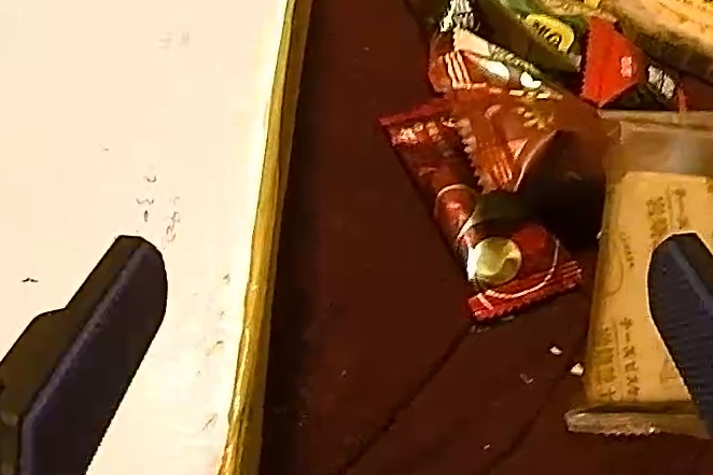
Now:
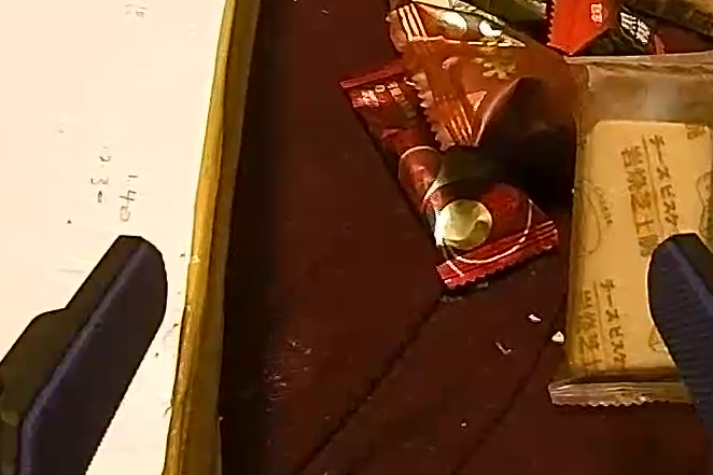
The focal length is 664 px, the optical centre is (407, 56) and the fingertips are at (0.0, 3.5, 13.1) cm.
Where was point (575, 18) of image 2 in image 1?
[607, 71]
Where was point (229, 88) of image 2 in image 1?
[281, 120]
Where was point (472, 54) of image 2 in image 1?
[513, 104]
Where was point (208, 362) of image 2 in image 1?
[257, 380]
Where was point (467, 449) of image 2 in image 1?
[487, 469]
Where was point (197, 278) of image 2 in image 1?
[254, 302]
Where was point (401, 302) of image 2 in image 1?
[435, 329]
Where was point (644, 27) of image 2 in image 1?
[669, 80]
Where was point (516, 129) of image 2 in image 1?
[549, 176]
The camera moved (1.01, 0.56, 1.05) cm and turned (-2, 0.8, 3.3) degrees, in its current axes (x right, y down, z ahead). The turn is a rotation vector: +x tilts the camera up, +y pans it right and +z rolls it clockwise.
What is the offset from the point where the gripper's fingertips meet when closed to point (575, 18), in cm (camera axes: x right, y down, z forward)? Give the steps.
Same point in image 1: (607, 71)
Lens distortion: too large to triangulate
Estimated depth ≈ 20.1 cm
Right of the camera = (x − centre x) × depth ÷ focal length = (575 − 407) × 20.1 ÷ 664 = 5.1 cm
Down from the camera = (y − centre y) × depth ÷ focal length = (18 − 56) × 20.1 ÷ 664 = -1.2 cm
Offset = (right, down, depth) − fingertips = (5.1, -1.2, 20.1) − (0.0, 3.5, 13.1) = (5.1, -4.7, 7.0) cm
Between the fingers? no
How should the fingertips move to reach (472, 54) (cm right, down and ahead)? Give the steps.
Same point in image 1: (513, 104)
Lens distortion: small
With the camera's turn undone = (513, 104) rotated by (2, -0.8, -3.3) degrees = (505, 75)
Shift in x = 505 − 472 = 33 px
Pixels from centre = 505 − 407 = 98 px
Depth = (focal length × move right − pixels from centre × move ahead) ÷ shift = (664 × 1.01 − 98 × 1.05) ÷ 33 = (670.64 − 102.9) ÷ 33 = 567.74 ÷ 33 = 17.2 cm
Right of the camera = (x − centre x) × depth ÷ focal length = (472 − 407) × 17.2 ÷ 664 = 1.7 cm
Down from the camera = (y − centre y) × depth ÷ focal length = (54 − 56) × 17.2 ÷ 664 = -0.1 cm
Offset = (right, down, depth) − fingertips = (1.7, -0.1, 17.2) − (0.0, 3.5, 13.1) = (1.7, -3.6, 4.1) cm
Between the fingers? no
